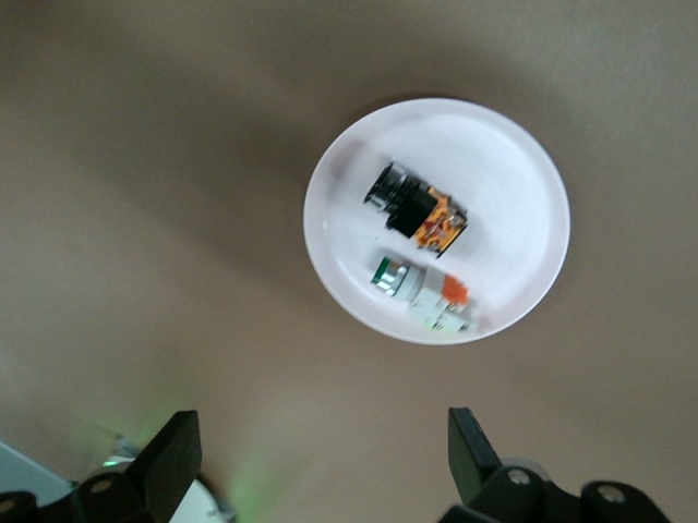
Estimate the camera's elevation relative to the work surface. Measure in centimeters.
29.9 cm
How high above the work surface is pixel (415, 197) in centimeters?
2.6 cm
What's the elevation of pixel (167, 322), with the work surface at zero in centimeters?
0.0 cm
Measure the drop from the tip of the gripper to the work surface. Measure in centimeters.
18.6 cm
